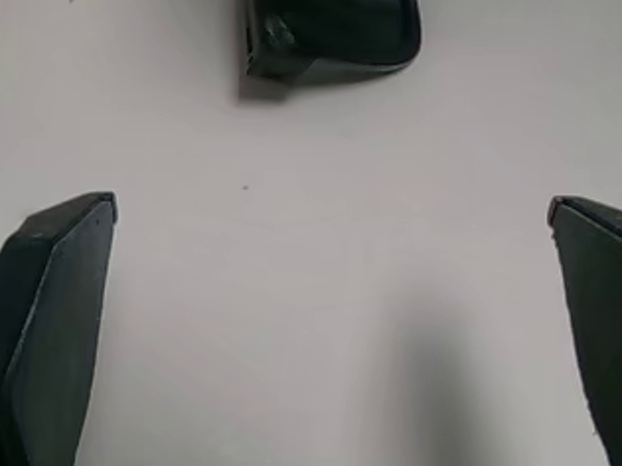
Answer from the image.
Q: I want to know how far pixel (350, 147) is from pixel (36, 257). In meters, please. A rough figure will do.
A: 0.11m
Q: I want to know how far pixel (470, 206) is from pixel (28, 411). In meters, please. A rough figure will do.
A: 0.13m
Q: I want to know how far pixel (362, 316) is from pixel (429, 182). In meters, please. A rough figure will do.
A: 0.04m
